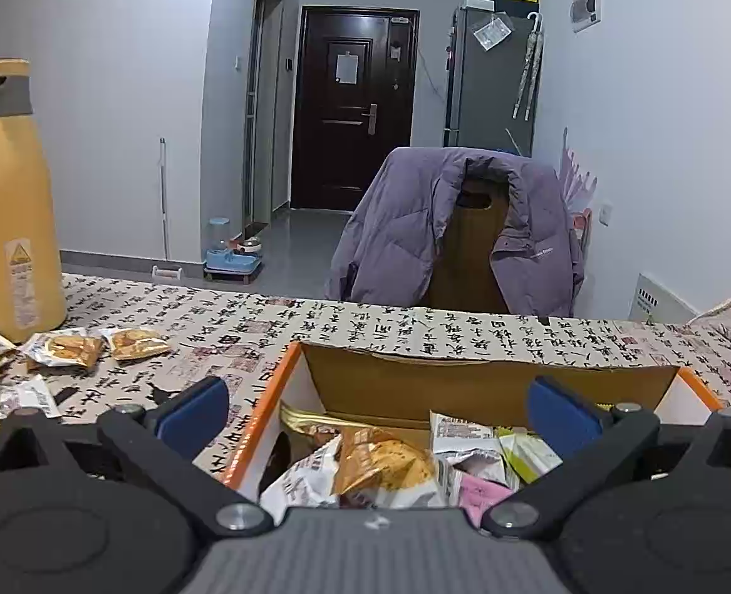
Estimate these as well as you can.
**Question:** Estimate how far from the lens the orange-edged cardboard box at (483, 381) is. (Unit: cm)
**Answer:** Its depth is about 35.1 centimetres.

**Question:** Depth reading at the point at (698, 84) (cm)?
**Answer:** Maybe 100.0 centimetres.

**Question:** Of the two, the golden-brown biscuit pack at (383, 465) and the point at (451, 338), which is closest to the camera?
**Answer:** That would be the golden-brown biscuit pack at (383, 465).

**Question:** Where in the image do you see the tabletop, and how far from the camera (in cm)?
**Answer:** (383, 324), 56.5 centimetres

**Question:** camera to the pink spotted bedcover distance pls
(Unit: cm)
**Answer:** I don't see the pink spotted bedcover anywhere in the frame.

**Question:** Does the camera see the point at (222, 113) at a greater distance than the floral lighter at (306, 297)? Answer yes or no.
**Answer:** The camera can't see the floral lighter from here.

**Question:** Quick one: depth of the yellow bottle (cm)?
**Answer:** I'd say 37.5 centimetres.

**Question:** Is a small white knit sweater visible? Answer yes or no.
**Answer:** no

